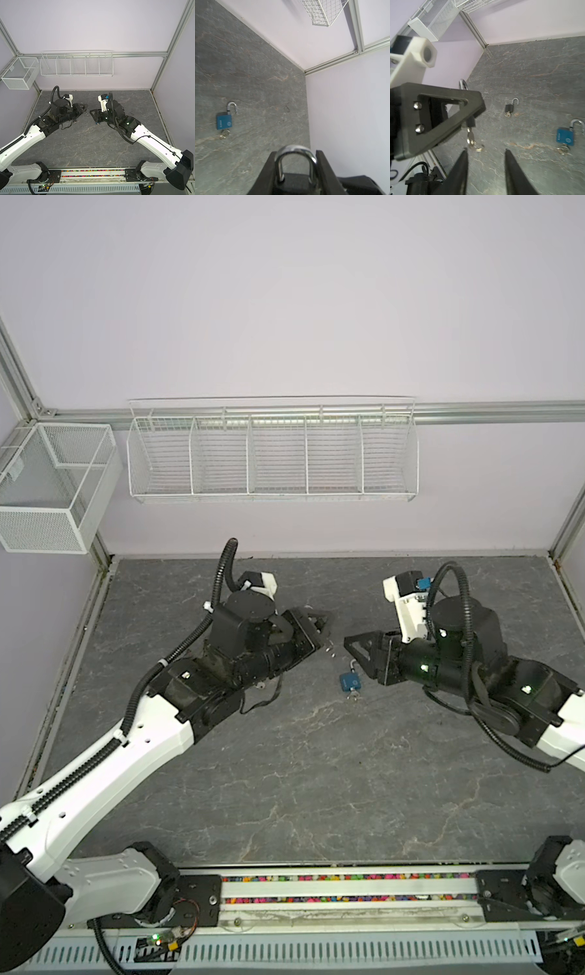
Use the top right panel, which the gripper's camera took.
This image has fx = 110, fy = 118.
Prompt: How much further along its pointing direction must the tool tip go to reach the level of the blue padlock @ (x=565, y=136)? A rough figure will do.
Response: ~153 mm

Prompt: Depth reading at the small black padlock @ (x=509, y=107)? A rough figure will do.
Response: ~442 mm

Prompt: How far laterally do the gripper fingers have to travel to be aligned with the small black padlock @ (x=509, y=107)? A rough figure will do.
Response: right 97 mm

